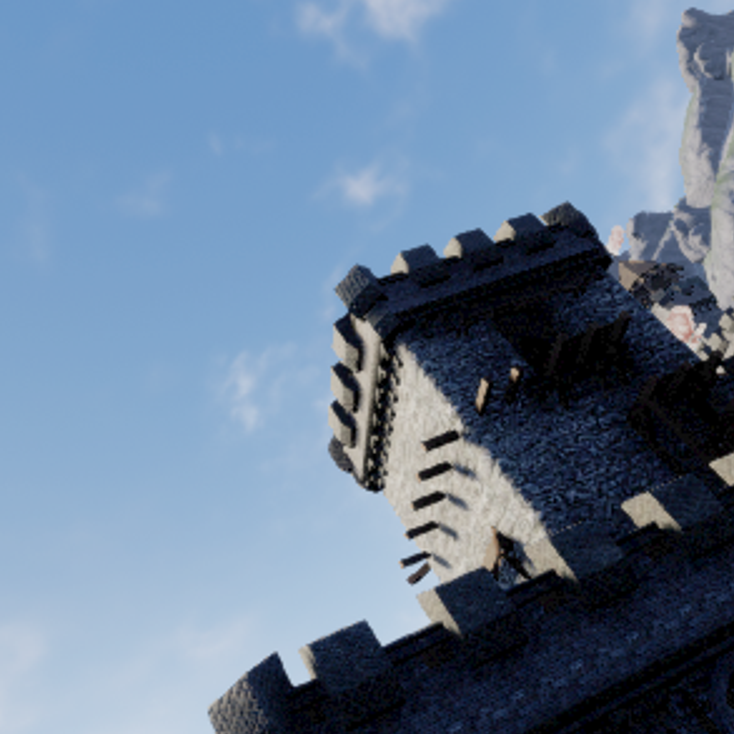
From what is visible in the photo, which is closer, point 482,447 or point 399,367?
point 482,447

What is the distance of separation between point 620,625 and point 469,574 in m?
3.45

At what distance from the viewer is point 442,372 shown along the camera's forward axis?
2939cm

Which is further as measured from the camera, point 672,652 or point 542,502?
point 542,502

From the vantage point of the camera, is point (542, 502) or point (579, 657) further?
point (542, 502)

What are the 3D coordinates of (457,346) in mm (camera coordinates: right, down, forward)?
(3328, -582, 30347)

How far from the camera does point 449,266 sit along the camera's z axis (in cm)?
3283

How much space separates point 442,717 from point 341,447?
23.6m

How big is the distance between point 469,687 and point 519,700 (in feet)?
3.38

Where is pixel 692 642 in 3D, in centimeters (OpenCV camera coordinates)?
(699, 600, 1702)

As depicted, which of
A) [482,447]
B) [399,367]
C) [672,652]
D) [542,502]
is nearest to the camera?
[672,652]

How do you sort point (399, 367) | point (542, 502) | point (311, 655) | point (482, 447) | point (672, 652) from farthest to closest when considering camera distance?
point (399, 367), point (482, 447), point (542, 502), point (672, 652), point (311, 655)

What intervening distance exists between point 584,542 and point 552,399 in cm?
1117

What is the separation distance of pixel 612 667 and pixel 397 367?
1659cm

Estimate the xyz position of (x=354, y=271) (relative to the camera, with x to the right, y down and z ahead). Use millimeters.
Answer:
(-533, -3518, 31678)

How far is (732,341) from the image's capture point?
78.4 meters

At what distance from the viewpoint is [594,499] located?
25805 mm

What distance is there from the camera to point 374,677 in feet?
50.9

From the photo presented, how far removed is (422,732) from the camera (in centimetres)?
1530

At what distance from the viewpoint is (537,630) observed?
17031mm

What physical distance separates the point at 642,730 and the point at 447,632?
4.41 m

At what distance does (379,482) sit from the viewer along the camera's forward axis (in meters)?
36.7

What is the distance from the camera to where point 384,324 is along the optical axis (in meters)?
30.6
